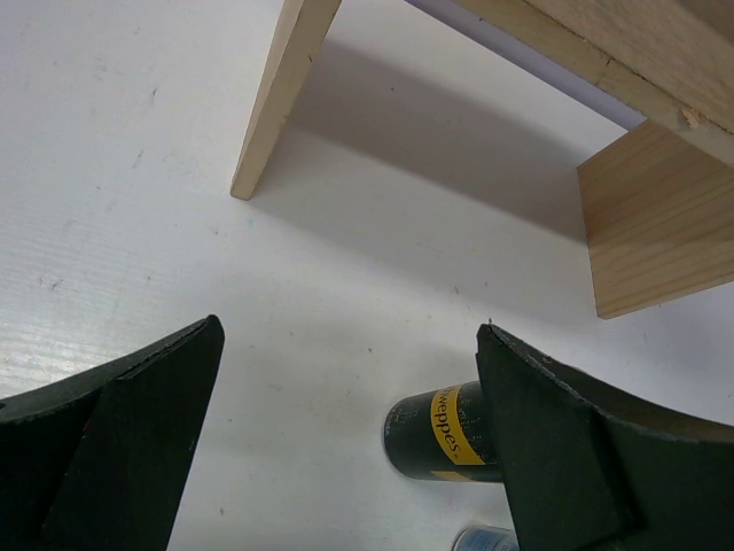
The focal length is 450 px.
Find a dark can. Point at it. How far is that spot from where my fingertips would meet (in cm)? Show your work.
Where the fingertips would meet: at (347, 332), depth ~ 14.9 cm
Dark can: at (437, 439), depth ~ 25.6 cm
Ahead = object depth - fingertip depth = 25.6 - 14.9 = 10.7 cm
Right of the fingertips ~ 4.7 cm
Down from the fingertips ~ 7.4 cm
Total distance = sqrt(ahead**2 + right**2 + down**2) = sqrt(10.7**2 + 4.7**2 + 7.4**2) = 13.8 cm
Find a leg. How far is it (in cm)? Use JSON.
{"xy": [656, 195], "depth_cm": 44.0}
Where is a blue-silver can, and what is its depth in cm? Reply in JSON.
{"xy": [485, 534], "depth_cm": 30.5}
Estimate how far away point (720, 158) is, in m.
0.25
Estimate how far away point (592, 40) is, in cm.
19.8
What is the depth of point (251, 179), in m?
0.31
